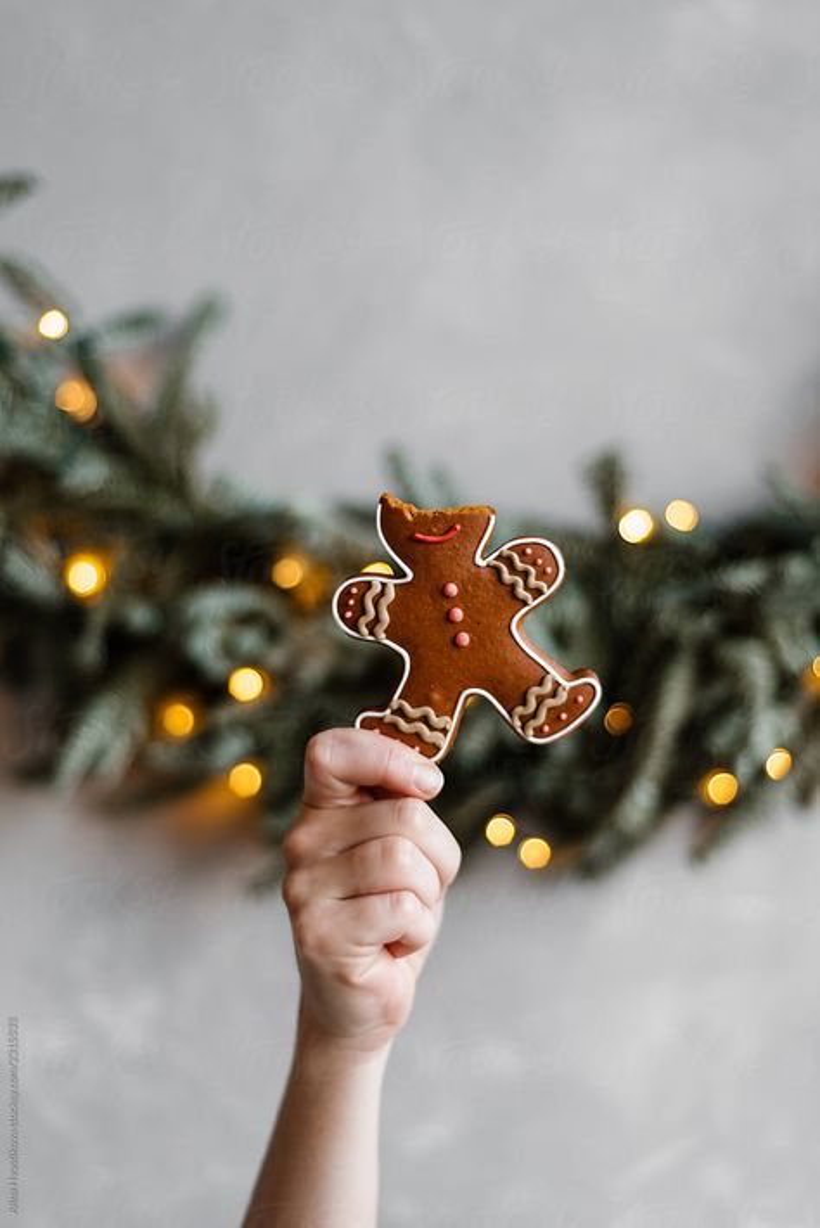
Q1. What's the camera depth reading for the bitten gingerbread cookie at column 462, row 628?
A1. ~68.4 centimeters

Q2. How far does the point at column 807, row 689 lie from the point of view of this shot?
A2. ~90.7 centimeters

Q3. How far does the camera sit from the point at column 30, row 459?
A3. ~91.0 centimeters

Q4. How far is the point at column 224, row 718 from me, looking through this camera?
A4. ~90.6 centimeters

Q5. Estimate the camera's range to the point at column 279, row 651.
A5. ~90.5 centimeters

